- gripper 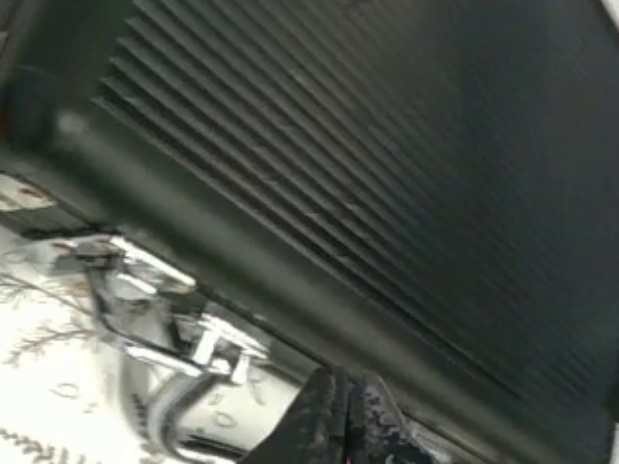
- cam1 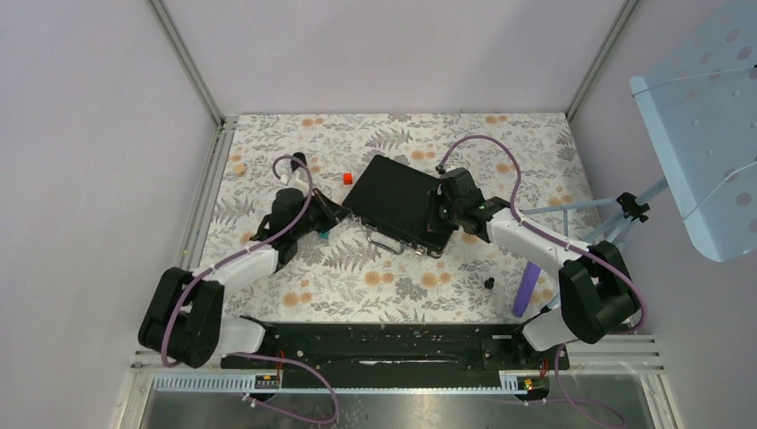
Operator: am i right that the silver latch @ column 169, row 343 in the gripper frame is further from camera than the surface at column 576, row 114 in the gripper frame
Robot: no
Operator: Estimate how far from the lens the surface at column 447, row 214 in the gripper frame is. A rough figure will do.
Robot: about 10 inches
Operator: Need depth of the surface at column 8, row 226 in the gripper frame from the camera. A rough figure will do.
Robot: about 8 inches
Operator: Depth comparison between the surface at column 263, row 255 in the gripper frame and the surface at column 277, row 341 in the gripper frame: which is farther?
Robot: the surface at column 277, row 341 in the gripper frame
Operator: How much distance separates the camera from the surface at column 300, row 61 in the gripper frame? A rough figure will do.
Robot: about 9 inches
